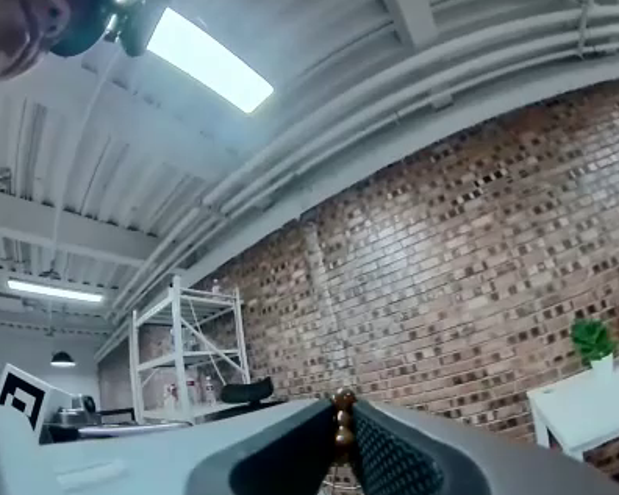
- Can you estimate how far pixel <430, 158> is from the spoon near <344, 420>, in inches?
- 65.6 inches
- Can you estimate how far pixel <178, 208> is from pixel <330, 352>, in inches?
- 84.4 inches
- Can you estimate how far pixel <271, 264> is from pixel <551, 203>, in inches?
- 77.7 inches
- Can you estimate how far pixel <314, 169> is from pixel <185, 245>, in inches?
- 57.9 inches
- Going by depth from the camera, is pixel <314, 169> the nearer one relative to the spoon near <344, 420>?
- no
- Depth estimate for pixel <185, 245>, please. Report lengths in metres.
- 2.320 metres
